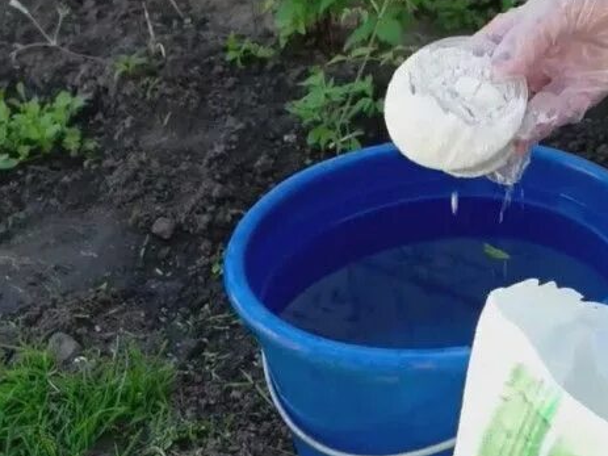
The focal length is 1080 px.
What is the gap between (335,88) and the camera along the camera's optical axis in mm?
2028

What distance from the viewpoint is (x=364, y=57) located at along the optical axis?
86.3 inches

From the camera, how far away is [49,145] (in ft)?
7.11

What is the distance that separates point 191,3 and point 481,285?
136 cm

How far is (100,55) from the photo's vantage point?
2433 mm

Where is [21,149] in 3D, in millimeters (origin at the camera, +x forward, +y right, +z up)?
(2146, -542, 153)

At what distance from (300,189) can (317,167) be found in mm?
39

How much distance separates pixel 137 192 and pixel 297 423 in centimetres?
86

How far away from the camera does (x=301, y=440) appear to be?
4.34 ft

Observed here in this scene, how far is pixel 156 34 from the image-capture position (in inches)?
97.7

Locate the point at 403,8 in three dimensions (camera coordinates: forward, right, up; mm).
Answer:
(2216, 206, 452)

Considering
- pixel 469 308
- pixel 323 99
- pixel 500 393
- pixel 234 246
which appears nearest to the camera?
pixel 500 393

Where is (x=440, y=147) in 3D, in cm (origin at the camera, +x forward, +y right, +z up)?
(113, 14, 8)

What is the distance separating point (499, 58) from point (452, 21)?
1223mm

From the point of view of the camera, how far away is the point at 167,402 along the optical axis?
5.40 feet

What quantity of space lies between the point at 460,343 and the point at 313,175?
0.31 m

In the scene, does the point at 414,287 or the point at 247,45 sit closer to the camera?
the point at 414,287

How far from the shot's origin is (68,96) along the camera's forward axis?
89.5 inches

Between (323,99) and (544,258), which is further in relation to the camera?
(323,99)

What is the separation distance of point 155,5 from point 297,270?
52.1 inches

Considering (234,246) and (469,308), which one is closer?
(234,246)

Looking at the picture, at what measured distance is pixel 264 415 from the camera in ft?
5.32

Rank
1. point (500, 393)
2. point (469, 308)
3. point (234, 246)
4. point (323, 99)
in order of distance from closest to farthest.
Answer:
point (500, 393) → point (234, 246) → point (469, 308) → point (323, 99)
